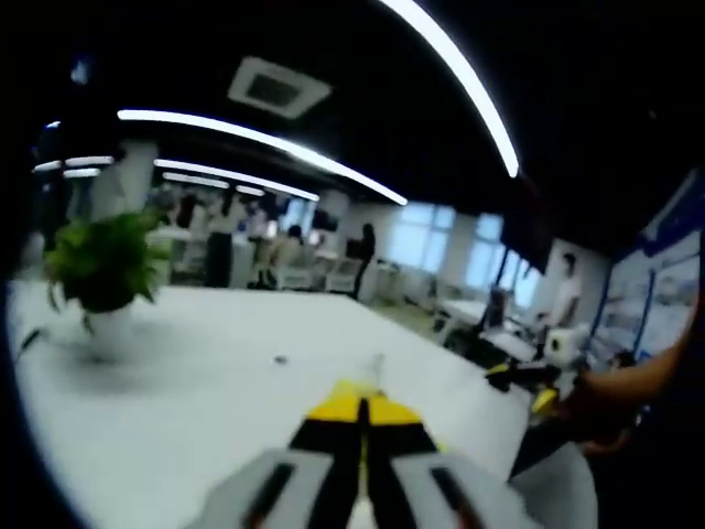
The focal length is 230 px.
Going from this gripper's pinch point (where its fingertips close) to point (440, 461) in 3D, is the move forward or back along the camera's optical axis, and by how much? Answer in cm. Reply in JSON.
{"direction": "back", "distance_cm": 7.2}

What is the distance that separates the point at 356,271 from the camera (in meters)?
3.361

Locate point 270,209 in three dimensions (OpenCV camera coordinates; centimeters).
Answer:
(-140.6, -116.1, 311.2)

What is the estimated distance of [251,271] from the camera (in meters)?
3.082

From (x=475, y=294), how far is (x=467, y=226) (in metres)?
1.441

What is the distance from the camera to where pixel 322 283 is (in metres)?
3.305

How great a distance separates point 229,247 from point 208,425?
8.492ft

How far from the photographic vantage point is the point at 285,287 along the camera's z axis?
2627 mm

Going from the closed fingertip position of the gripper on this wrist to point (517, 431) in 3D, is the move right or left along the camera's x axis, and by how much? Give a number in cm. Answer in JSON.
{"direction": "right", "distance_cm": 41.7}

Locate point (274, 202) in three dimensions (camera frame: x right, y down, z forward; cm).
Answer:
(-133.4, -127.0, 308.6)

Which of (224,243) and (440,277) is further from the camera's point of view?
(440,277)

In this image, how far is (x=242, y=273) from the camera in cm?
283.6

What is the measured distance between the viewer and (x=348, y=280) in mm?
3298

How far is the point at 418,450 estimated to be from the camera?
57mm

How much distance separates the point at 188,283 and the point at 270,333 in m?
2.611

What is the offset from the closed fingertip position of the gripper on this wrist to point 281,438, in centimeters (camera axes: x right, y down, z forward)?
(-14.0, 20.8, 19.2)

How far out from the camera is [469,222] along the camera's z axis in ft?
14.278

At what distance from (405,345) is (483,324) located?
0.463m

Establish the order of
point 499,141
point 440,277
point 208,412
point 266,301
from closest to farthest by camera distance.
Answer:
point 208,412 < point 266,301 < point 499,141 < point 440,277

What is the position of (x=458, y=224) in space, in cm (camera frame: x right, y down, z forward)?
(201.3, -134.8, 450.0)

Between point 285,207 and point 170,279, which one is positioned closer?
point 170,279

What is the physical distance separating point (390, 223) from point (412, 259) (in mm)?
1148

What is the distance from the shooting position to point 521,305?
11.351 ft

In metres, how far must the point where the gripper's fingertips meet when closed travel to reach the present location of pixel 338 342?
0.673

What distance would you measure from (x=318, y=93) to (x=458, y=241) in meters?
3.887

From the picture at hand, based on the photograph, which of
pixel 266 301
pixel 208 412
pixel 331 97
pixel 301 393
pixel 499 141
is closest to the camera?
pixel 208 412

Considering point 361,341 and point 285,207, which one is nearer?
point 361,341
